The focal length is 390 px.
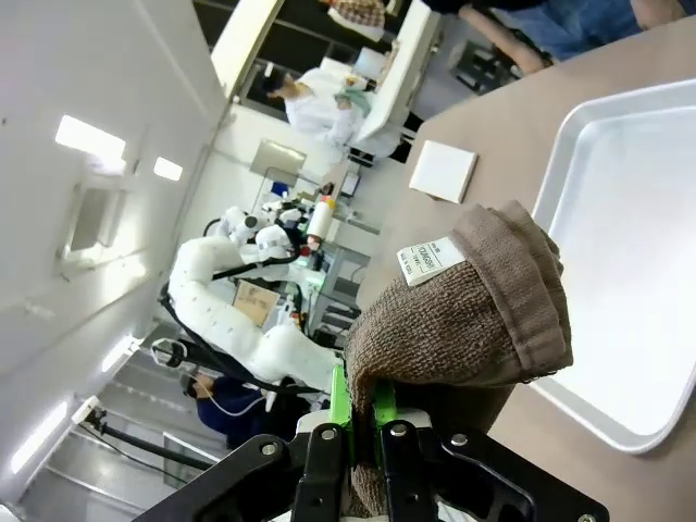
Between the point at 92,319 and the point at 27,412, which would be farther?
the point at 92,319

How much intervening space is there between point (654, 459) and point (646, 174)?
0.940 feet

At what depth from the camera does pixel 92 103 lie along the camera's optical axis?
2075mm

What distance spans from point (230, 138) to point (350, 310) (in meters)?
4.373

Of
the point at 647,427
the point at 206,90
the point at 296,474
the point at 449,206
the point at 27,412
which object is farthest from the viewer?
the point at 206,90

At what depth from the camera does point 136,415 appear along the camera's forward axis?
3.699 meters

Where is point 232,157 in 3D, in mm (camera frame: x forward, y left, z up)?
(5765, 1782, 1709)

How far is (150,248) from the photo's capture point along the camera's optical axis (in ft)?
14.974

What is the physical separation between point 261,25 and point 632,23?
5.761 m

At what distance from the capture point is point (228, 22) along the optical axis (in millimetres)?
4866

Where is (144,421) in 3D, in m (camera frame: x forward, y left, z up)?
(3.700, 2.220, -1.663)

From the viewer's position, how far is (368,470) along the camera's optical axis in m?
0.113

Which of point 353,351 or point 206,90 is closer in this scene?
point 353,351

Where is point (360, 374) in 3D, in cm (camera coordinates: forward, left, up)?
(11.9, -0.4, -3.2)

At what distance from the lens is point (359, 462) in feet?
0.374

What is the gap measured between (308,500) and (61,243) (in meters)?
2.973

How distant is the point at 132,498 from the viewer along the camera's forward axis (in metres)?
2.559

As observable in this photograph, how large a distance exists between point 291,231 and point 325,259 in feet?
4.367

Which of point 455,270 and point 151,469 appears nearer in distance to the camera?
point 455,270

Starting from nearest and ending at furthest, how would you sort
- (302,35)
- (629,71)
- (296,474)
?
(296,474), (629,71), (302,35)

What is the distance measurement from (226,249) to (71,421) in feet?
9.966

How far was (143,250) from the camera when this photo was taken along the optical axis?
426.8 cm

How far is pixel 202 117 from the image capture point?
4816mm
